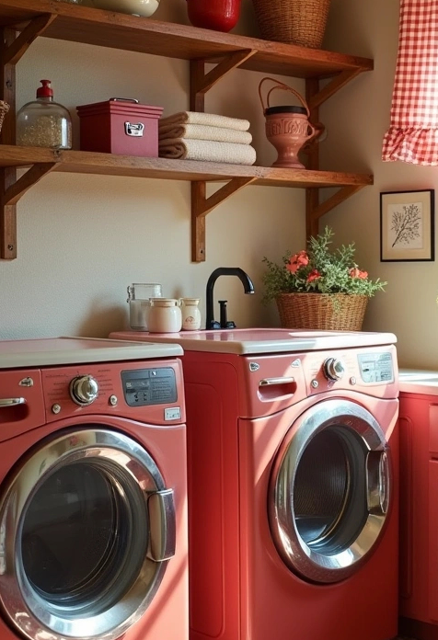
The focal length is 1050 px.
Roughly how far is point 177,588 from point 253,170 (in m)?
1.40

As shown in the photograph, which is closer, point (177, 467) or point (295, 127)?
point (177, 467)

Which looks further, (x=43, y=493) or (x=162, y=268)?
(x=162, y=268)

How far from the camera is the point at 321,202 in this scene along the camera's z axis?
4167 millimetres

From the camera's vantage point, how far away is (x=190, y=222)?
147 inches

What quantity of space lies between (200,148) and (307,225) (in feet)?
2.96

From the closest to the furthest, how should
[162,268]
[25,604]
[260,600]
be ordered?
[25,604]
[260,600]
[162,268]

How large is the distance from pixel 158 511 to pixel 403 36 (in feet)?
6.43

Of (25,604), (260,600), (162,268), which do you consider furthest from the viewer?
(162,268)

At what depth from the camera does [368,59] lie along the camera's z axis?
12.9 ft

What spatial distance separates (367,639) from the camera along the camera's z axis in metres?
3.29

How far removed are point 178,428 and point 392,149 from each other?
4.85ft

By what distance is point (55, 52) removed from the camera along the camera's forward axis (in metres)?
3.35

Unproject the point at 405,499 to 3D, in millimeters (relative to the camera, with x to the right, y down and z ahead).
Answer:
(605, 584, 3400)

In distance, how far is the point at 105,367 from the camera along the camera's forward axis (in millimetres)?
2671

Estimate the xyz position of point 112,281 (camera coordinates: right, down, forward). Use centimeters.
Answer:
(-35, -13, 351)

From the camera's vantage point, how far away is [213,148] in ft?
11.2

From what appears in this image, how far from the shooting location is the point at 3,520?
2428mm

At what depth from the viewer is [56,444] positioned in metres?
2.53

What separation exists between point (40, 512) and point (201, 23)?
1.77m

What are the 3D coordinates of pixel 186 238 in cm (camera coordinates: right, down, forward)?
(-11, -29, 372)

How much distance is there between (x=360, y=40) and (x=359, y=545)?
6.33ft
